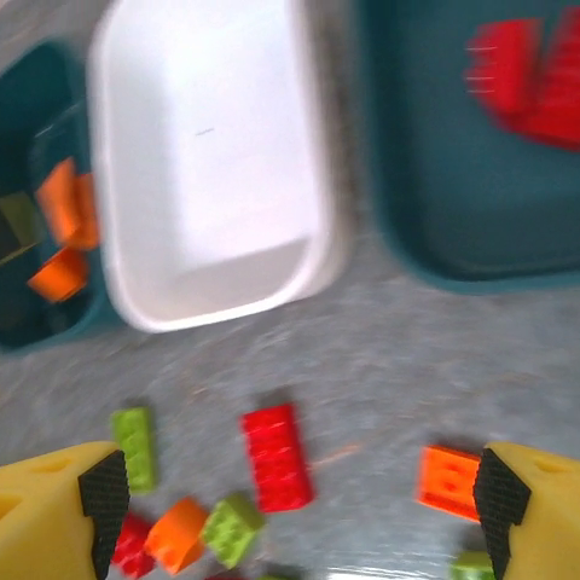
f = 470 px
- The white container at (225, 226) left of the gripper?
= yes
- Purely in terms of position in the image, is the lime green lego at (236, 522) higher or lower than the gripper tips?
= lower
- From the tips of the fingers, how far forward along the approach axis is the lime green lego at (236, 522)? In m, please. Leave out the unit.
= 0.142
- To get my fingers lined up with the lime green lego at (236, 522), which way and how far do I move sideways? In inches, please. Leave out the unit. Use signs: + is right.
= -1.6
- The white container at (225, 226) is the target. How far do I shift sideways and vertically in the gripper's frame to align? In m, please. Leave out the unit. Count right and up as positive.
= (-0.055, -0.042)
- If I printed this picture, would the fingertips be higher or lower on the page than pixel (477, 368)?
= lower
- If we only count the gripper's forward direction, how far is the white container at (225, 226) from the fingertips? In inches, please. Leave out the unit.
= 10.5
